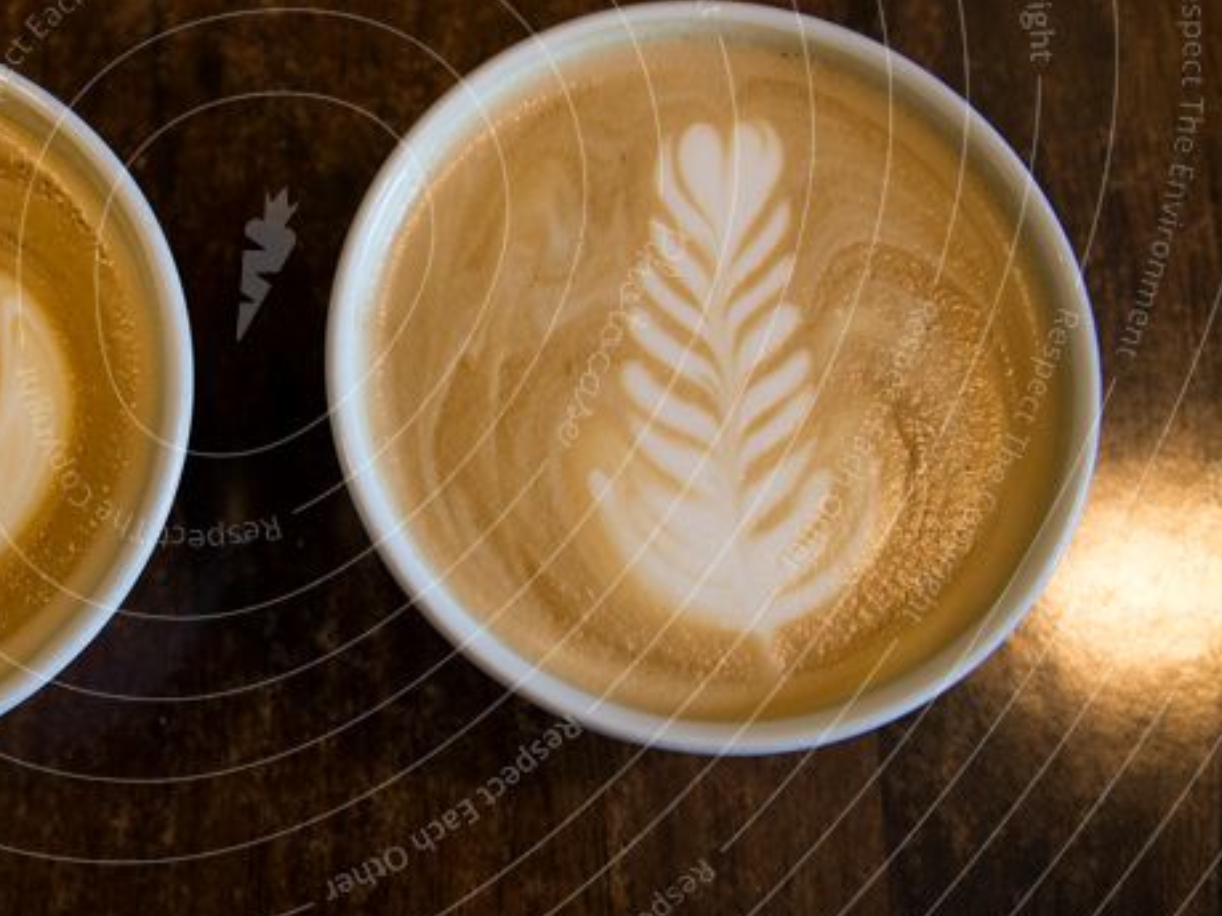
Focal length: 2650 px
The camera's distance to the white coffee bowl near (520, 86) comes out to 39 centimetres.
Measured from the camera, point (605, 885) is 39 centimetres away.
Measured from the camera, point (254, 155) is 41 centimetres away.
